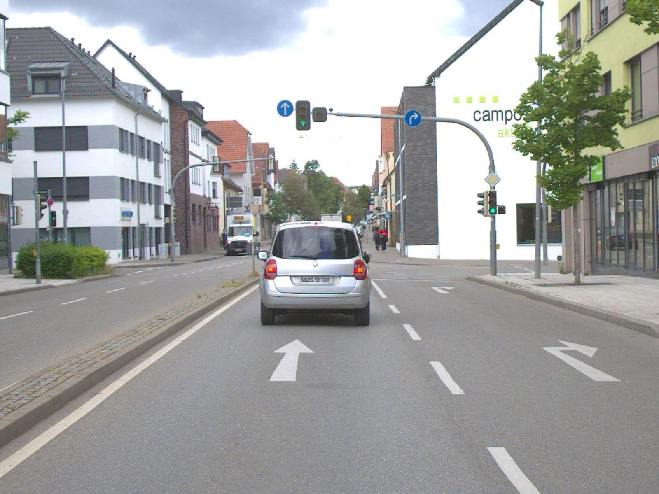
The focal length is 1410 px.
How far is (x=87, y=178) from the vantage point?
7768cm

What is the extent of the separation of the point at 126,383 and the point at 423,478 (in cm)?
560

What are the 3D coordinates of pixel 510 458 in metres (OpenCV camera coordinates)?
(1.22, 1.41, 9.46)

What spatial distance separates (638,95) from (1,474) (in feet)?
115

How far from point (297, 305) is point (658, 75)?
21.6m

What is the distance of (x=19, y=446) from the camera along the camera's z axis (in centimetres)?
967

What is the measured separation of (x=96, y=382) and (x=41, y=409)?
1962 mm

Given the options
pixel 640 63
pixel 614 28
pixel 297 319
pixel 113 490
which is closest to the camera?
pixel 113 490

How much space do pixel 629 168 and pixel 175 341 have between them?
87.8 ft

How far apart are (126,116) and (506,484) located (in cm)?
7072

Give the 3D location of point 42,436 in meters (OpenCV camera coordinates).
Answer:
(-2.05, 1.35, 10.12)

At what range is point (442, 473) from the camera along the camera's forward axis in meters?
8.87

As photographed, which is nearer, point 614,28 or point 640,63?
point 640,63

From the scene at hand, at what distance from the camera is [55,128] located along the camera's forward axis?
77.7 m

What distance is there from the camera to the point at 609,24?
46.4 meters

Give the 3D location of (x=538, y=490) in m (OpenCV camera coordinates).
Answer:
(1.23, 1.42, 8.28)

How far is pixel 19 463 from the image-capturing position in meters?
9.03

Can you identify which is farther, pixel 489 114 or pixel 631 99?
pixel 489 114

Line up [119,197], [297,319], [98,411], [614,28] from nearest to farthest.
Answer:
[98,411]
[297,319]
[614,28]
[119,197]

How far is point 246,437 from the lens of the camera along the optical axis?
1036 cm

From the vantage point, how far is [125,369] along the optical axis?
47.0ft

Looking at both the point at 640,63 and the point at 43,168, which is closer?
the point at 640,63

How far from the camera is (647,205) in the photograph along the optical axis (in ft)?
135
